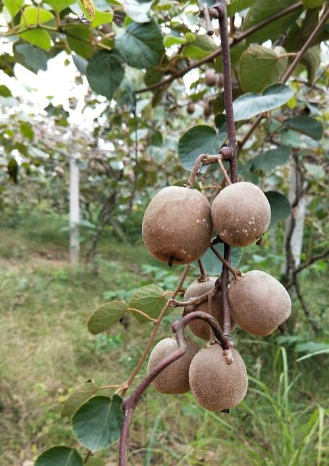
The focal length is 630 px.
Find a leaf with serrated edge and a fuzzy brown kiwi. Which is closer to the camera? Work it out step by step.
Leaf with serrated edge: pixel (99, 422), depth ≈ 58.0 cm
Fuzzy brown kiwi: pixel (177, 225), depth ≈ 43.6 cm
Depths: 43.6 < 58.0
Answer: fuzzy brown kiwi
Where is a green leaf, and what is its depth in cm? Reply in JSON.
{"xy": [261, 101], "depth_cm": 56.0}
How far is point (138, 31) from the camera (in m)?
0.750
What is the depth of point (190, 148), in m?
0.619
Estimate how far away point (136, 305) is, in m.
0.666
